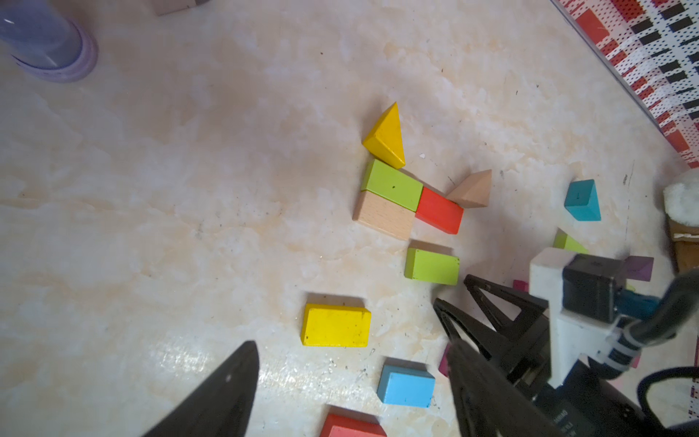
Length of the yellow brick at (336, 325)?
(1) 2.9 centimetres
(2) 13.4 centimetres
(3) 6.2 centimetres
3
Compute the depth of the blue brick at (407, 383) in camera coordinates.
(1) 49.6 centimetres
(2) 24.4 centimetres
2
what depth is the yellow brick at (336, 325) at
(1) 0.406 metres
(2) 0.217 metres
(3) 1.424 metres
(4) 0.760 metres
2
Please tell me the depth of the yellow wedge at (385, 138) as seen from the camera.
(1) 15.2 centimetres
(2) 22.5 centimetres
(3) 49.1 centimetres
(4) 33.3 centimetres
2
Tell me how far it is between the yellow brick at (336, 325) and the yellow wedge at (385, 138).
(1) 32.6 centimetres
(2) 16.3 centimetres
2
